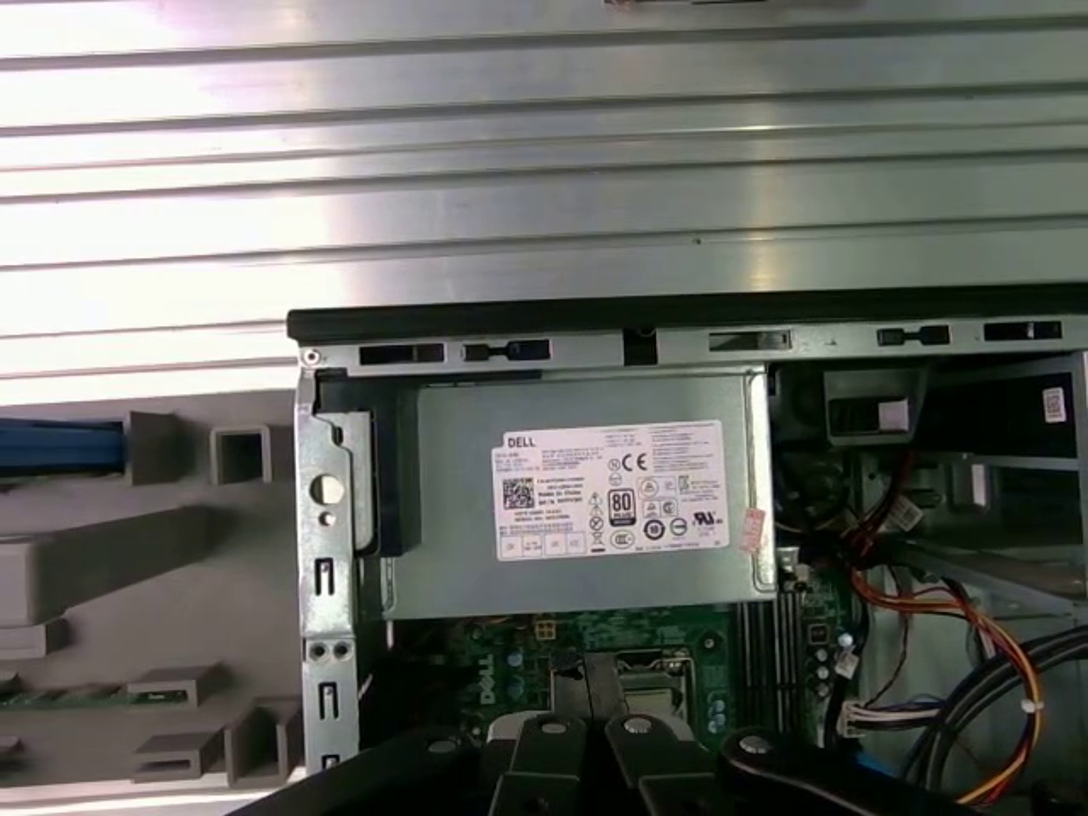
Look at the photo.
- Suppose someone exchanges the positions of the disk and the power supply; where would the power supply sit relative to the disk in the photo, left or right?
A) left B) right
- A)
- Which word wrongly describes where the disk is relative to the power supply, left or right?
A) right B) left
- A)
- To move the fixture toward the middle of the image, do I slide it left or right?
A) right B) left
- A)
